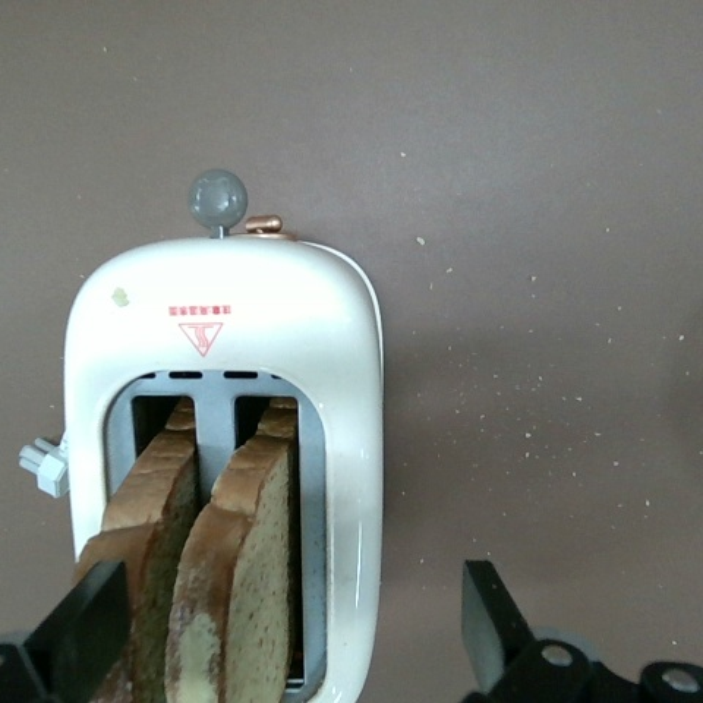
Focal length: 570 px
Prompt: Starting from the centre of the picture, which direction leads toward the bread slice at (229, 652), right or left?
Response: left

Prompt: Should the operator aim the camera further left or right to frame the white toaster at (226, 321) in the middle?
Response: left

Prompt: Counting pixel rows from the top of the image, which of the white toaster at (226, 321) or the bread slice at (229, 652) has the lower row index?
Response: the white toaster

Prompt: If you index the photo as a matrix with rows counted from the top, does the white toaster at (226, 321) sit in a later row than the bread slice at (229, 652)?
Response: no

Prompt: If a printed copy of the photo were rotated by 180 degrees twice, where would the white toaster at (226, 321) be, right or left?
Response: left

